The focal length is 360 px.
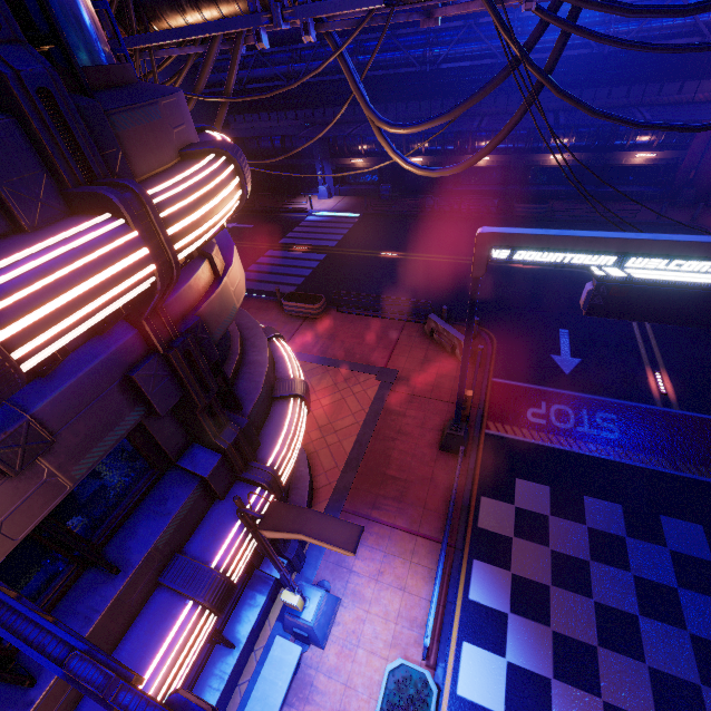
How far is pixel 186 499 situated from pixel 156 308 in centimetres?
305

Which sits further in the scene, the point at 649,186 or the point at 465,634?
the point at 649,186

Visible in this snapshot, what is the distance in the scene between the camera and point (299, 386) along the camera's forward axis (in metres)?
7.88

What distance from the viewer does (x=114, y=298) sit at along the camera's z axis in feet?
10.1

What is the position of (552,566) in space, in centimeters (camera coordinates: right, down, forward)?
(501, 539, 910)

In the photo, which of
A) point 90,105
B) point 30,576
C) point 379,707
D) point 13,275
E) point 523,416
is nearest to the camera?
point 13,275

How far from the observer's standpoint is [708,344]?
46.9ft

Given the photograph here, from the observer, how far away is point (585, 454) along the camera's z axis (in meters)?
11.3

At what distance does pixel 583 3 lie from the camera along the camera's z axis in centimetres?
560

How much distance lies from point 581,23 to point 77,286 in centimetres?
2941

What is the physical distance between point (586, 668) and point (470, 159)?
11.3 metres

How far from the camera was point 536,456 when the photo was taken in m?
11.4

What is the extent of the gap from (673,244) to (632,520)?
7.66 m

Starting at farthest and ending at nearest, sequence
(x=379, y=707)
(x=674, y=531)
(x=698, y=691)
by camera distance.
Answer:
(x=674, y=531), (x=698, y=691), (x=379, y=707)

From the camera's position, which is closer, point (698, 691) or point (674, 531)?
point (698, 691)

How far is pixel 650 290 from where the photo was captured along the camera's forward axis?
6636 mm

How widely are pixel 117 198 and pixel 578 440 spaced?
13383mm

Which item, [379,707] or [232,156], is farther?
[379,707]

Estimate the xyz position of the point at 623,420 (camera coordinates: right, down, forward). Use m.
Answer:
(9.07, 2.21, 12.07)

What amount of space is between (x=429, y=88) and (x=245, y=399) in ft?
91.2

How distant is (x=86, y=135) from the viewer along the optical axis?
3132mm

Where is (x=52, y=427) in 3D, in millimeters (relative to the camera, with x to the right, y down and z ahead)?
(-2991, 711, 3522)

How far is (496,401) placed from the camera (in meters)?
13.2
